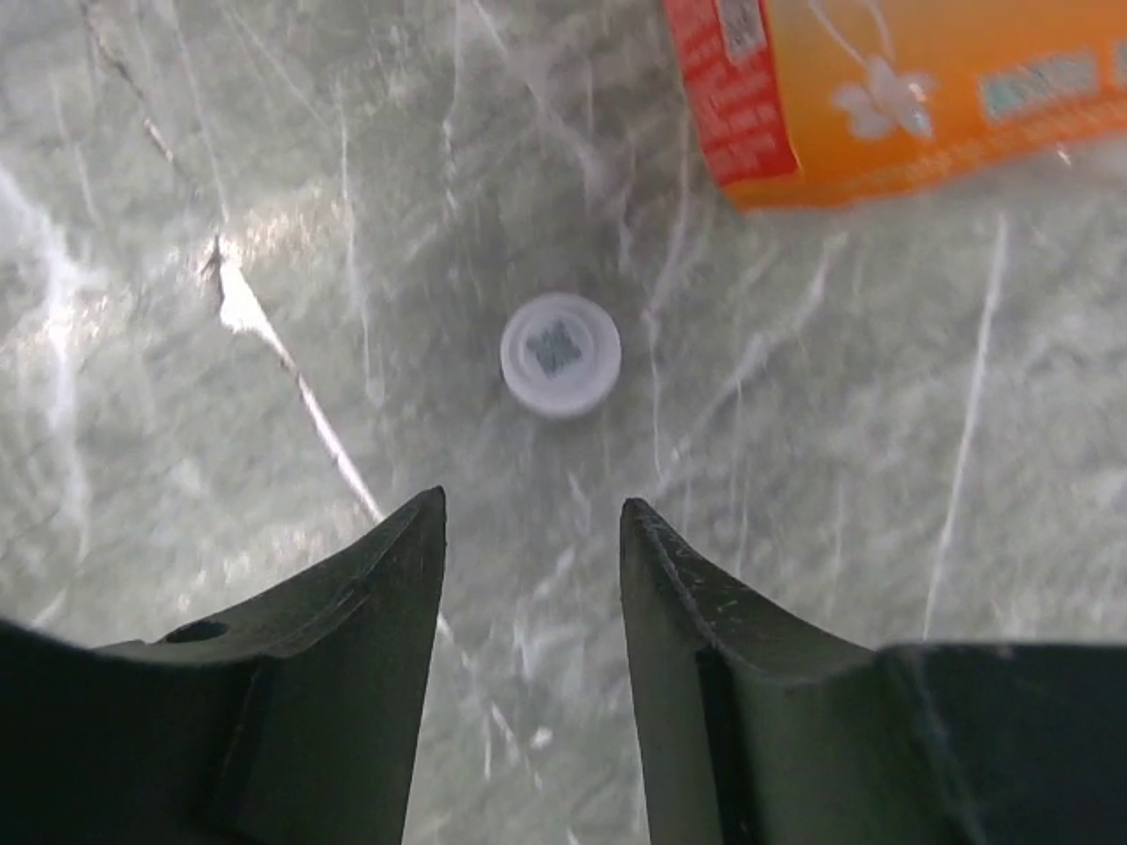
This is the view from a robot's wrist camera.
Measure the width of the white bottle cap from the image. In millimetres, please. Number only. 33
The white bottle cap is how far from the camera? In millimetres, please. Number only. 187
